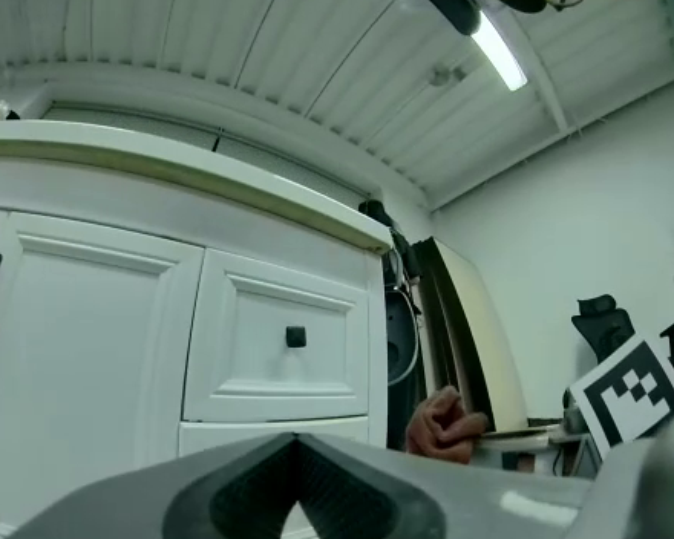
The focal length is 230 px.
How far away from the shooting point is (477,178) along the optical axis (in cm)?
259.6

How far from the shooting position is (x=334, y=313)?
1.266 ft

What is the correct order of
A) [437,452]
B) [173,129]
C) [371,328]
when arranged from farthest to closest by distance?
[173,129]
[371,328]
[437,452]

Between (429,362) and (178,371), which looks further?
(429,362)

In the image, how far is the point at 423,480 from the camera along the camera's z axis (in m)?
0.06

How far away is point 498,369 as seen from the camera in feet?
5.31

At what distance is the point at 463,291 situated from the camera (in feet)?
6.21

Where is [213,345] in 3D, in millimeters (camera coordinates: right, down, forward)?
(-150, 90, 245)

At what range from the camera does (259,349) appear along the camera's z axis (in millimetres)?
284

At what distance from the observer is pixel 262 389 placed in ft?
0.86

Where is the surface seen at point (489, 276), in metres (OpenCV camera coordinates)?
(1.633, 0.021, 2.357)

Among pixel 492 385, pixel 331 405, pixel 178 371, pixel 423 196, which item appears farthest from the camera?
pixel 423 196

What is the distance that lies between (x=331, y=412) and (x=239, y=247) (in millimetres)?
288

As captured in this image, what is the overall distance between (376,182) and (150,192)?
260.0 centimetres

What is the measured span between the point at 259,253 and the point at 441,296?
1.87m

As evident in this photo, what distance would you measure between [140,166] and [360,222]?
38.1cm

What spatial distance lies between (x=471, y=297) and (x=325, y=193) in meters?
1.69

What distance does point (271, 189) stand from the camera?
13.88 inches

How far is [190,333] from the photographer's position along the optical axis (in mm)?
235

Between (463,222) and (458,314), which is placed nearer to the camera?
(458,314)

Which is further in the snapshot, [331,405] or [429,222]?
[429,222]

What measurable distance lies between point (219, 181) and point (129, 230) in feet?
0.48

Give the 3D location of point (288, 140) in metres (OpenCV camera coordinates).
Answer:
(-0.420, -1.268, 2.134)
